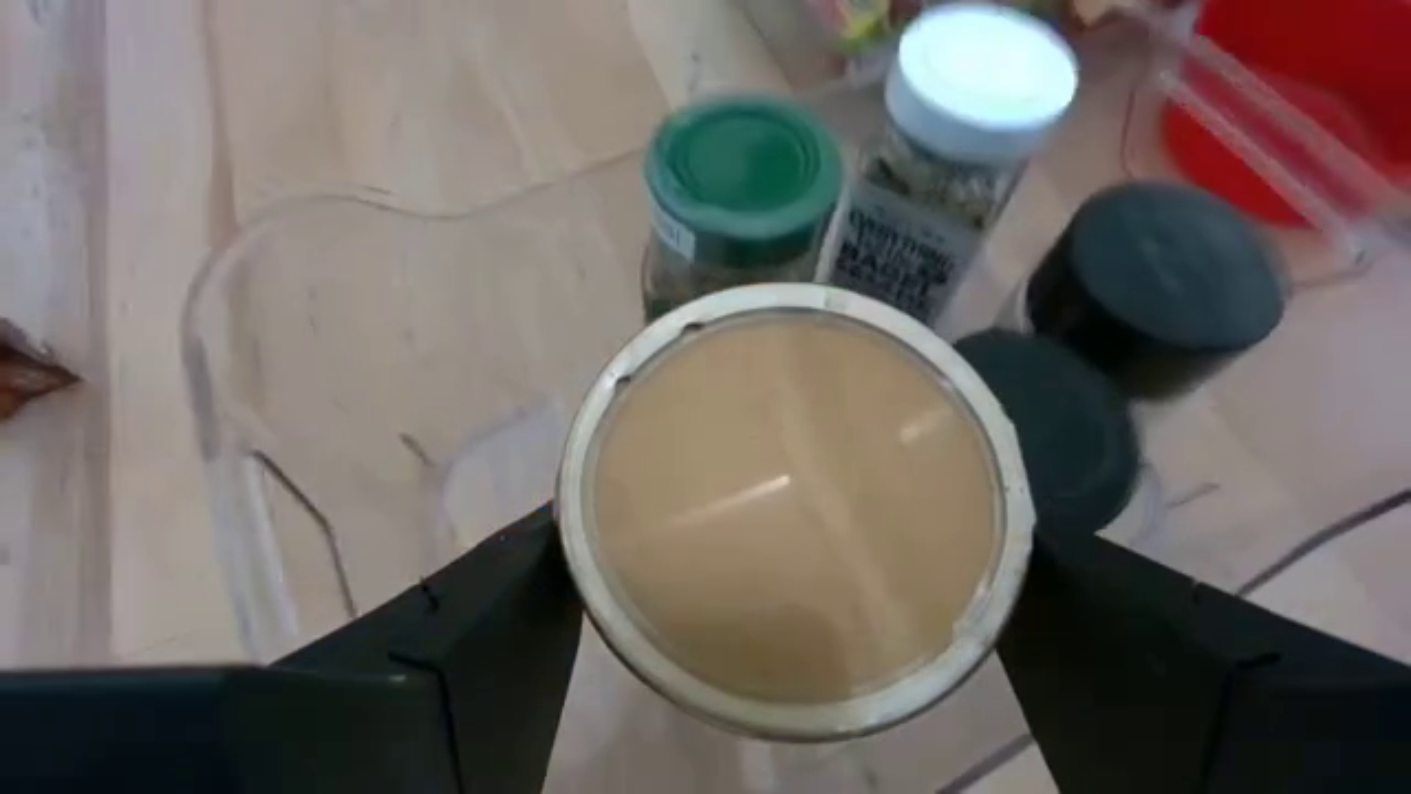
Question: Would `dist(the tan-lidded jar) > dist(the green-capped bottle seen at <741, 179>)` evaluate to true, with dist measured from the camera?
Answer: No.

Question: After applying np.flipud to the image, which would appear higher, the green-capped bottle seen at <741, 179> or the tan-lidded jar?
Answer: The tan-lidded jar.

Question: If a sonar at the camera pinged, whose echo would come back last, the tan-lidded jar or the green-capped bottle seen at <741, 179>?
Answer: The green-capped bottle.

